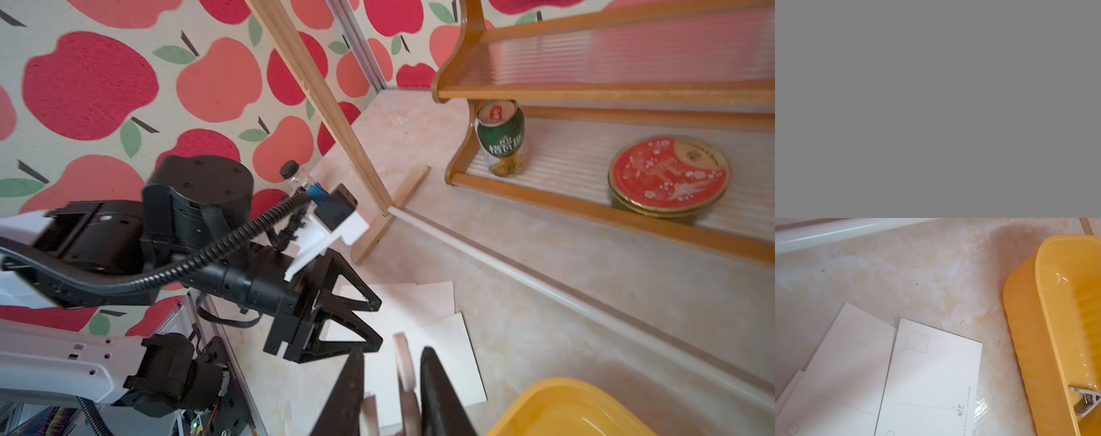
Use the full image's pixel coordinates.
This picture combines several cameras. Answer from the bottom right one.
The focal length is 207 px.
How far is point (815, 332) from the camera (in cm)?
15.9
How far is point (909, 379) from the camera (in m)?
0.187
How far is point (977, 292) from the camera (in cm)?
23.7
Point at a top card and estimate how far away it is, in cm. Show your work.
Pixel: (927, 381)
Edge pixels: (878, 417), (972, 428)
Span in the image = √((972 - 878)² + (428 - 417)²) = 95 px
Real span ≈ 9.2 cm
Depth = focal length · real span / span in the image = 207 · 9.2 / 95 = 20.0 cm
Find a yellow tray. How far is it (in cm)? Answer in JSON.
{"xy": [1084, 311], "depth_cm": 30.6}
